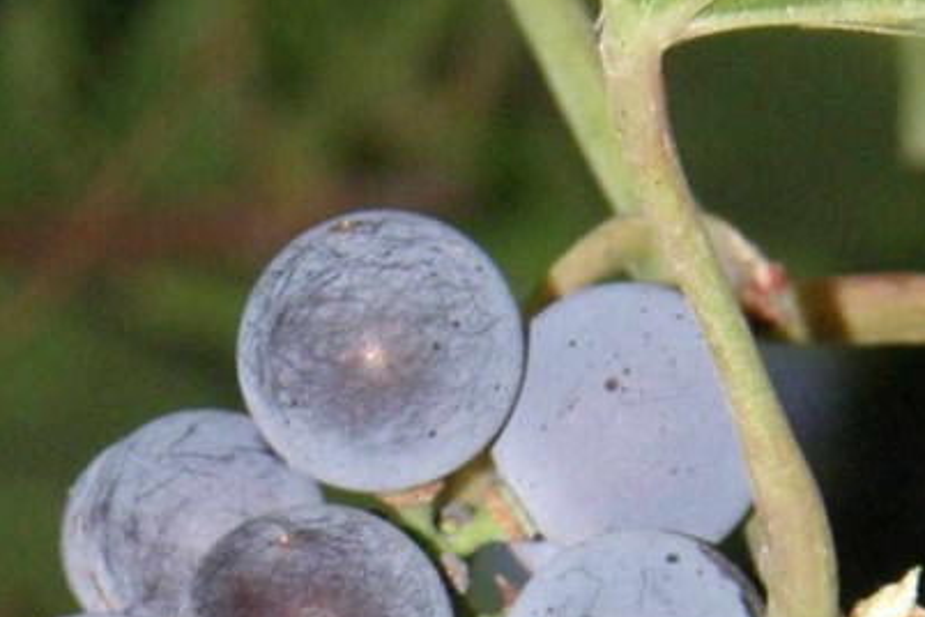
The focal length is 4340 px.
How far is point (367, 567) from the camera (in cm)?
22.6
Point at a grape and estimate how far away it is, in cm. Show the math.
Pixel: (380, 351)
Endpoints: (238, 374), (521, 328)
Apparent size = √((521 − 238)² + (374 − 328)²) = 287 px
True size ≈ 1.5 cm
Distance from the camera = focal length × true size / apparent size = 4340 × 1.5 / 287 = 22.7 cm
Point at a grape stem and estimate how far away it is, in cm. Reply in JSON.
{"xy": [774, 456], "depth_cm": 22.1}
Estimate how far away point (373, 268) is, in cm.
22.9
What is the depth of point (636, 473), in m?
0.23
